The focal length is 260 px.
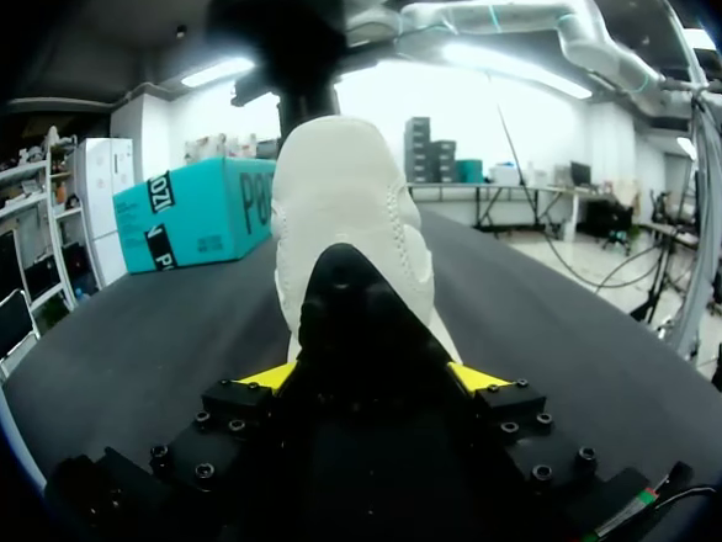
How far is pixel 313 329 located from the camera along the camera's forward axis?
8.1cm

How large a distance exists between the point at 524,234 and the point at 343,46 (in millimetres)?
3804

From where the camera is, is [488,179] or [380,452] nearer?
[380,452]

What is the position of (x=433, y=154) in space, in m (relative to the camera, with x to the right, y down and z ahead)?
(0.764, -1.254, 2.525)

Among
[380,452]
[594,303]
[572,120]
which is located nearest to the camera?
[380,452]

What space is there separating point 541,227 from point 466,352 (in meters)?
4.21

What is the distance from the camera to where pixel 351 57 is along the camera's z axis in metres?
0.13

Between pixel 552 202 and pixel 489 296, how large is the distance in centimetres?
392.3

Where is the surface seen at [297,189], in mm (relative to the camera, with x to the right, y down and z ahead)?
(-30, -38, 115)

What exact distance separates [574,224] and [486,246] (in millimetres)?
3752

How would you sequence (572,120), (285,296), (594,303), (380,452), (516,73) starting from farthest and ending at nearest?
1. (572,120)
2. (516,73)
3. (594,303)
4. (285,296)
5. (380,452)

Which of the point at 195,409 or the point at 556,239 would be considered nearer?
the point at 195,409

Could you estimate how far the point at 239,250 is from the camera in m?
0.37

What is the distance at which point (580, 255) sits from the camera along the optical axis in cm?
227.7

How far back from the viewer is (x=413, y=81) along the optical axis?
8.266 ft

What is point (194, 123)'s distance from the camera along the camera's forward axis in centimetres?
258.5

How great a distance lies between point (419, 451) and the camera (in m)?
0.07

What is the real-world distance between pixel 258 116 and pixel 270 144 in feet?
2.30

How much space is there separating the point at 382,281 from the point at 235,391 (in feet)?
0.18

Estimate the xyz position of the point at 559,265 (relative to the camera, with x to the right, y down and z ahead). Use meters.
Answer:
(2.033, -0.050, 2.102)

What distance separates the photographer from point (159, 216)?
1.071ft

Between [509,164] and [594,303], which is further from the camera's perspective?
[509,164]

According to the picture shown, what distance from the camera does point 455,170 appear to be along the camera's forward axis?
8.518ft
